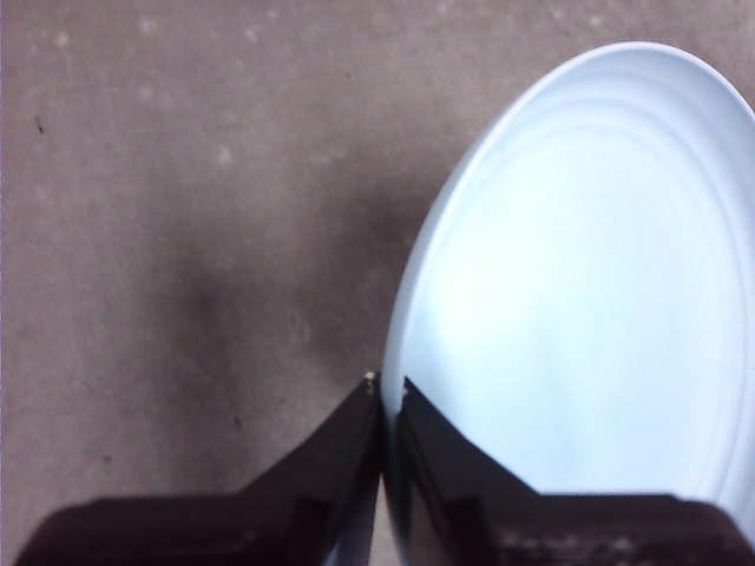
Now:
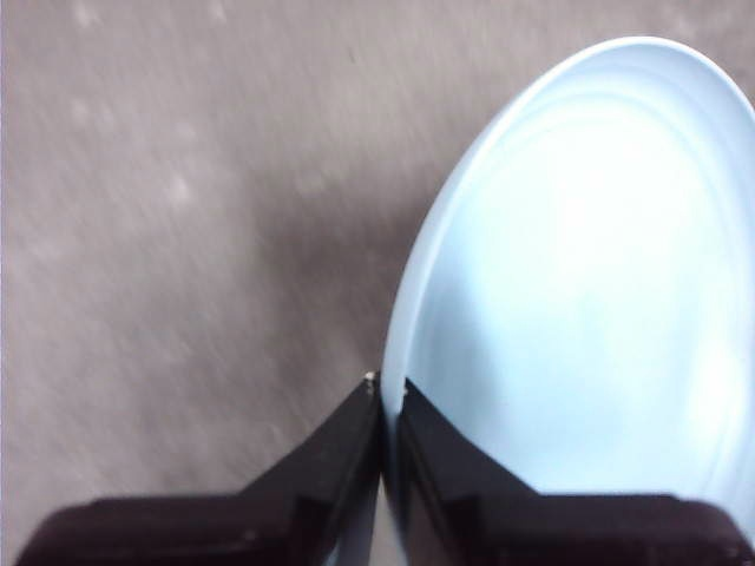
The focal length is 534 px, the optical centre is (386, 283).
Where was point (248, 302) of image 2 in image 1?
[277, 234]
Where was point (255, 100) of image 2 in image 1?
[279, 99]
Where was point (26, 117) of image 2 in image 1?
[102, 93]
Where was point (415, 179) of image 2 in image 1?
[395, 162]
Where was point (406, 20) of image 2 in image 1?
[389, 54]
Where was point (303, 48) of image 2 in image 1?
[314, 66]
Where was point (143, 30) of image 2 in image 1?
[192, 39]
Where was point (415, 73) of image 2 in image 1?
[395, 91]
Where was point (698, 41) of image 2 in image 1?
hidden
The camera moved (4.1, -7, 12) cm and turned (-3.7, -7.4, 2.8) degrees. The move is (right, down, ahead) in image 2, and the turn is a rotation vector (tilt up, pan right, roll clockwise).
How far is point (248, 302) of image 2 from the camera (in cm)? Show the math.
Match in image 1: (277, 234)
Lens distortion: small
Without the rotation = (277, 234) rotated by (3.7, 7.4, -2.8) degrees = (344, 204)
Shift in y = 204 - 302 = -98 px
Pixels from centre = 204 - 283 = -79 px
Depth = (focal length · move down - pixels from centre · move ahead) / shift = (534 · (-7) - (-79) · 12) / (-98) = (-3738 - (-948)) / (-98) = -2790 / (-98) = 28.5 cm
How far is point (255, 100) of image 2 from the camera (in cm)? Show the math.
Match in image 1: (279, 99)
Lens distortion: small
Without the rotation = (279, 99) rotated by (3.7, 7.4, -2.8) degrees = (338, 67)
Shift in x = 338 - 255 = 83 px
Pixels from centre = 338 - 386 = -48 px
Depth = (focal length · move right - pixels from centre · move ahead) / shift = (534 · 4.1 - (-48) · 12) / 83 = (2189.4 - (-576)) / 83 = 2765.4 / 83 = 33.3 cm
